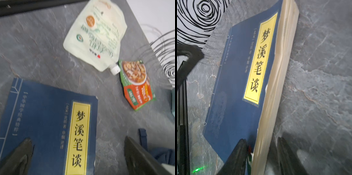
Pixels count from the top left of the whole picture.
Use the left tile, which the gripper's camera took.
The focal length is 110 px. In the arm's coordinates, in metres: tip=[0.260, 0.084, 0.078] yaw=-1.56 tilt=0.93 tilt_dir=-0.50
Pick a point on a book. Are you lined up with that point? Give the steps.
Book: at (45, 115)
Going straight down, the gripper lands at: (50, 133)
Gap right in the image ≈ -0.008 m
Gap up in the image ≈ 0.022 m
Image right, in the arm's axes = (cos(yaw), sin(yaw)) = (cos(-1.56), sin(-1.56)) = (0.011, -1.000)
Image up, in the arm's axes = (-sin(yaw), cos(yaw)) = (1.000, 0.011)
Move = gap right × image right + gap up × image up = -0.008 × (0.011, -1.000) + 0.022 × (1.000, 0.011) = (0.022, 0.008) m
Target = tip + move = (0.260, 0.084) + (0.022, 0.008) = (0.282, 0.092) m
Distance to move = √(0.022² + 0.008²) = 0.023 m
Lined up (within 0.02 m)? 0.023 ≥ 0.02, so no
